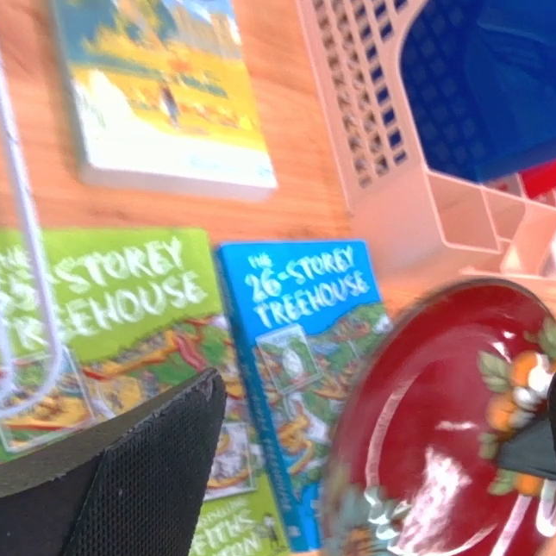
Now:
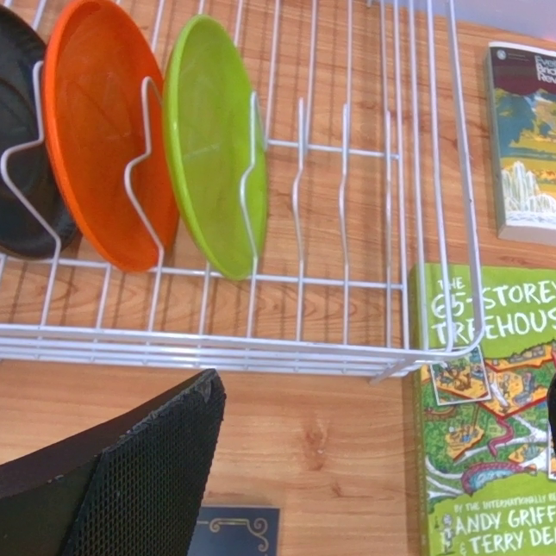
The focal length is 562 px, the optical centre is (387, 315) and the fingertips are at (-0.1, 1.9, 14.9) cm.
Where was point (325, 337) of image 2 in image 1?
out of view
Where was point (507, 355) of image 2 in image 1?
[112, 353]
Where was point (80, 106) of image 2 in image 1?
out of view
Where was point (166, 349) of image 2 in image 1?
out of view
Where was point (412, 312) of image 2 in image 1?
out of view
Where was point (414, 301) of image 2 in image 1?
out of view
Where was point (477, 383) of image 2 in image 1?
[71, 403]
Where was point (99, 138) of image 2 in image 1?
out of view
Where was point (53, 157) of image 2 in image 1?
out of view
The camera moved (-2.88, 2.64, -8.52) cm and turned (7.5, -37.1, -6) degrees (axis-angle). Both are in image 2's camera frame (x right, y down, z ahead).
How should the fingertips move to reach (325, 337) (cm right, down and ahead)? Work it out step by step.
Same point in image 1: out of view, so can't triangulate
Depth: about 38.9 cm
Right of the camera = (x - centre x) * depth / focal length = (325 - 387) * 38.9 / 562 = -4.3 cm
Down from the camera = (y - centre y) * depth / focal length = (337 - 315) * 38.9 / 562 = 1.5 cm
From the fingertips = (right, down, depth) - fingertips = (-4.3, 1.5, 38.9) - (-0.1, 1.9, 14.9) = (-4.2, -0.4, 24.0) cm
Would the fingertips close on that exact spot? no
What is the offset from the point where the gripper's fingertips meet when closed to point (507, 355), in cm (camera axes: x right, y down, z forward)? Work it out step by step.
Same point in image 1: (112, 353)
Lens distortion: small
Corrected for the turn = (112, 353) rotated by (-7.5, 37.1, 6) degrees = (489, 415)
Parallax in y = 415 - 355 = 60 px
Pixels from centre = 415 - 315 = 100 px
Depth = (focal length * move down - pixels from centre * move ahead) / parallax = (562 * 2.64 - 100 * (-8.52)) / 60 = (1483.68 - (-852)) / 60 = 2335.68 / 60 = 38.9 cm
Right of the camera = (x - centre x) * depth / focal length = (507 - 387) * 38.9 / 562 = 8.3 cm
Down from the camera = (y - centre y) * depth / focal length = (355 - 315) * 38.9 / 562 = 2.8 cm
From the fingertips = (right, down, depth) - fingertips = (8.3, 2.8, 38.9) - (-0.1, 1.9, 14.9) = (8.4, 0.9, 24.0) cm
Would the fingertips close on that exact spot? no
